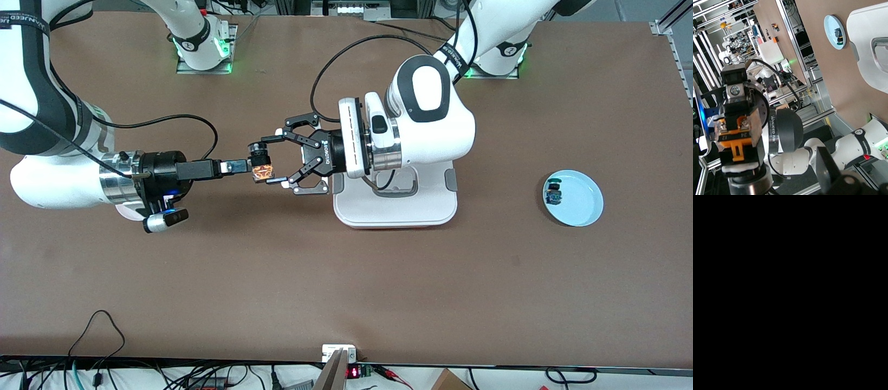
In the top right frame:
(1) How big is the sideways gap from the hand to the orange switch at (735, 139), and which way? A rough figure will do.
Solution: Best guess: 2 centimeters left.
